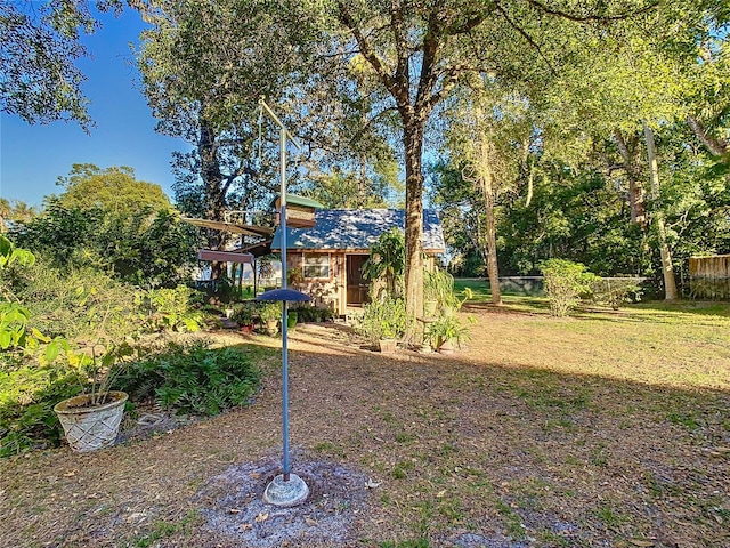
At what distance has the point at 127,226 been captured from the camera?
9.55m

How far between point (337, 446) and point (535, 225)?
62.9 ft

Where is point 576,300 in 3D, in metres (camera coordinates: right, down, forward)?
(6.15, 0.78, 11.50)

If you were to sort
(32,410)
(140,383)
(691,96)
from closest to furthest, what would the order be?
1. (32,410)
2. (140,383)
3. (691,96)

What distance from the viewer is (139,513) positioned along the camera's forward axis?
96.8 inches

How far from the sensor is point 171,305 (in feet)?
25.6

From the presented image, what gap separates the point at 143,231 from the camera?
985 centimetres

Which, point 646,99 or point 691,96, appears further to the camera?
point 691,96

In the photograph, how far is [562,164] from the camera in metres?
19.3

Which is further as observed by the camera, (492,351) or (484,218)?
(484,218)

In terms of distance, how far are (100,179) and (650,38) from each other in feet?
101

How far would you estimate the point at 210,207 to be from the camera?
13742 millimetres

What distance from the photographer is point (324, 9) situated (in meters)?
5.11

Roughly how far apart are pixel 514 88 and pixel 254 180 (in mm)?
10416

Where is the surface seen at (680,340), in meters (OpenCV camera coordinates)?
(6.02, 1.27, 7.55)

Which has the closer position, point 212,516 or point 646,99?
point 212,516

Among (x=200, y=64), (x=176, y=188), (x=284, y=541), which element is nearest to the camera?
(x=284, y=541)

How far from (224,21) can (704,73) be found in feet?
31.0

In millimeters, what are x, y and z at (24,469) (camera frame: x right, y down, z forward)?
(-2649, 1522, 3080)

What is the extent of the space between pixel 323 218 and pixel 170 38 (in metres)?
6.86

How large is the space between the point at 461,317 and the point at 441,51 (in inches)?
263

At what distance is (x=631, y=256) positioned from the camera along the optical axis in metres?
15.0

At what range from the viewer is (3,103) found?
210 inches
